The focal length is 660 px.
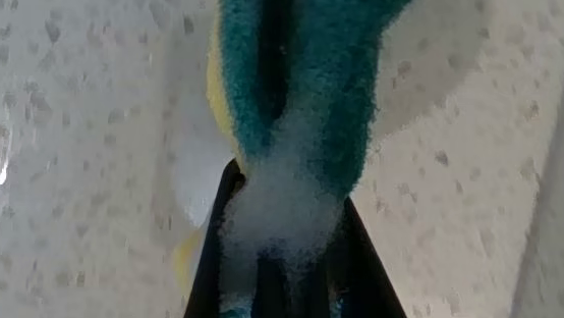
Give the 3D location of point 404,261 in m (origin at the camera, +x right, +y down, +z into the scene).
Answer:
(0.034, 0.029, 0.190)

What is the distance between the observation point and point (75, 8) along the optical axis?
16.3 cm

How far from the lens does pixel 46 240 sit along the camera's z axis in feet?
0.57

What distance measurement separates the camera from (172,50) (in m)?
0.17

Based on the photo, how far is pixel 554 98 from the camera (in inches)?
7.13

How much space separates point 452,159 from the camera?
0.19 m

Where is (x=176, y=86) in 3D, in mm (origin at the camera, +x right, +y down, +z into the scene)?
(-28, -19, 171)

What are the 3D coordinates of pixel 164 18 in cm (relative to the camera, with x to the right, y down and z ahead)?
(-3.0, -3.5, 16.7)

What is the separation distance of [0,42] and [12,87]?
0.01 m

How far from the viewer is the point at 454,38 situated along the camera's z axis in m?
0.18

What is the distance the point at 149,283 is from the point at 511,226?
0.10 metres

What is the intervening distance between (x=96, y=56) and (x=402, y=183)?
9.0 cm

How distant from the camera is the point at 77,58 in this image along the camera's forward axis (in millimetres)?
165

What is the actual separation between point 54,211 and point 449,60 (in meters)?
0.11

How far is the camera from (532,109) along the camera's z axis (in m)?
0.18

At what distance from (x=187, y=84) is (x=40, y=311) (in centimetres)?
7.5

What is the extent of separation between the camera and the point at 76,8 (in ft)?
0.53
